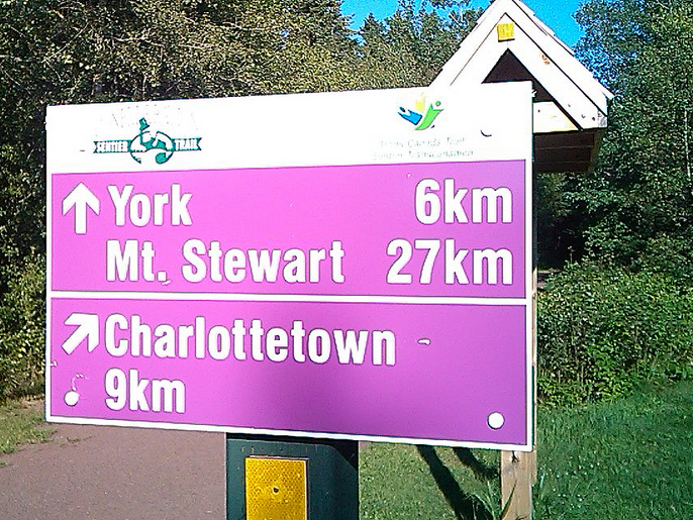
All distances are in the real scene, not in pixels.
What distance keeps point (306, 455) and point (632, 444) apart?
262 inches

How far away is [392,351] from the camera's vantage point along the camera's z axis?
2228 millimetres

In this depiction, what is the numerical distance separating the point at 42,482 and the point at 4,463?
0.81 metres

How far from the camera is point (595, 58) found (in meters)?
39.4

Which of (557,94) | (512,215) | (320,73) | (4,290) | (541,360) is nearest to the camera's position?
(512,215)

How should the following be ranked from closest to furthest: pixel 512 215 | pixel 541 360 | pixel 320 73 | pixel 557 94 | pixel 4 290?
1. pixel 512 215
2. pixel 557 94
3. pixel 541 360
4. pixel 4 290
5. pixel 320 73

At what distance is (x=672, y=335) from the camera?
12.4 meters

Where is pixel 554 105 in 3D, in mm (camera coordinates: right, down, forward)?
(1085, -810, 5096)

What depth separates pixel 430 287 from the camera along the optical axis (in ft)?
7.24

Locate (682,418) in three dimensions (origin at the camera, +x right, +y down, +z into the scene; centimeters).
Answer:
(333, 157, 981)

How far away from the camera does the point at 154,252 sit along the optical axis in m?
2.41

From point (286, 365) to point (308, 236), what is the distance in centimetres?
31

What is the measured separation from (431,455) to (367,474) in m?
0.93

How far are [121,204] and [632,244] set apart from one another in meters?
25.2

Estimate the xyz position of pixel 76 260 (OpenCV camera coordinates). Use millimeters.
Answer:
(-702, 0, 2469)

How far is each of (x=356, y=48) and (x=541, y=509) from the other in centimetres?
4281

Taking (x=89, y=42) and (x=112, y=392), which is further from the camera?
(x=89, y=42)

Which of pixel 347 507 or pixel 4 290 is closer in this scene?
pixel 347 507

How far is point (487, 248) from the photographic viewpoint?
2174mm

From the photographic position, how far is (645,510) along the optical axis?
633 centimetres

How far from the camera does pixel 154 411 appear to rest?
7.87 feet

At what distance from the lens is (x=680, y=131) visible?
25.1m
